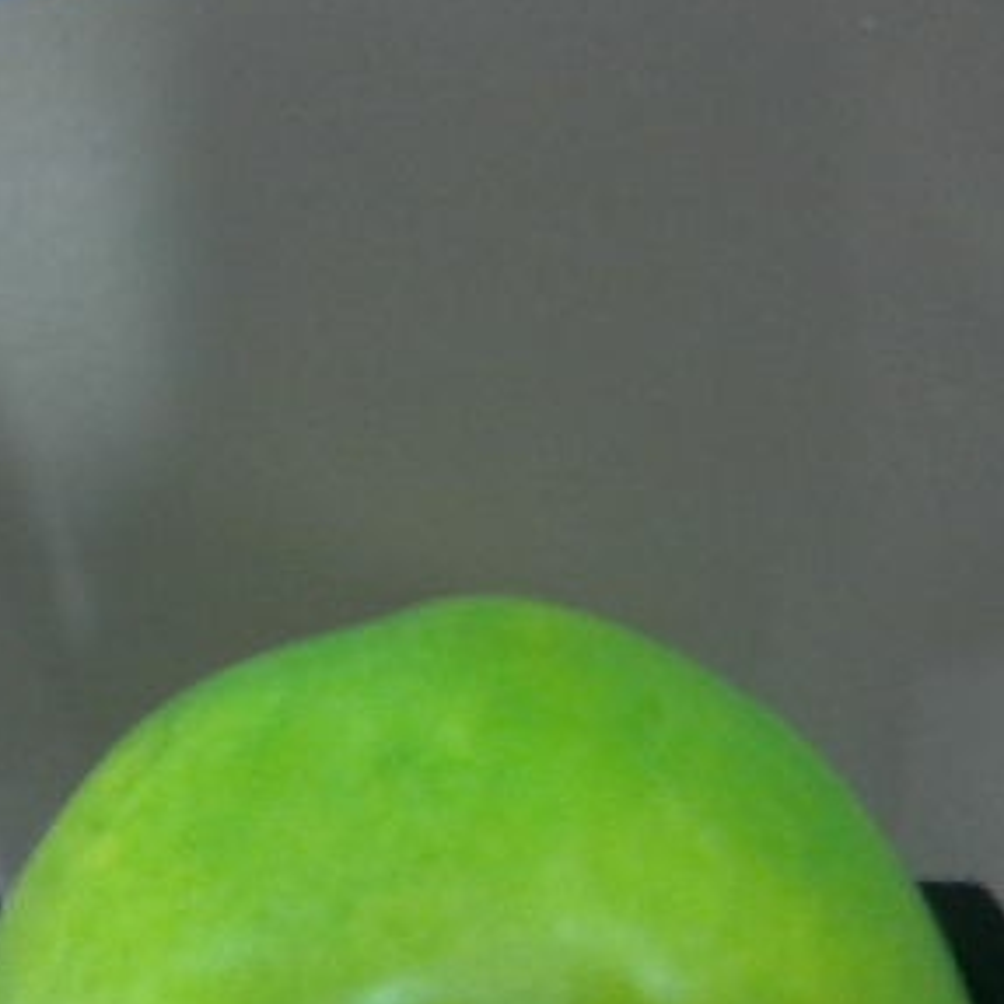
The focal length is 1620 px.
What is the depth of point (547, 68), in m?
0.152
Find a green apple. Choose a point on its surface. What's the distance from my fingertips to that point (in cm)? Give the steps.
Where the fingertips would meet: at (442, 938), depth ≈ 16.0 cm
Green apple: at (460, 893), depth ≈ 12.2 cm
Forward = object depth - fingertip depth = 12.2 - 16.0 = -3.8 cm
Right of the fingertips ≈ -0.2 cm
Down from the fingertips ≈ -1.7 cm
Distance = sqrt(forward^2 + right^2 + down^2) = sqrt((-3.8)^2 + (-0.2)^2 + (-1.7)^2) = 4.2 cm
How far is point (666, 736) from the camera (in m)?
0.134
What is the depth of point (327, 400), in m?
0.159
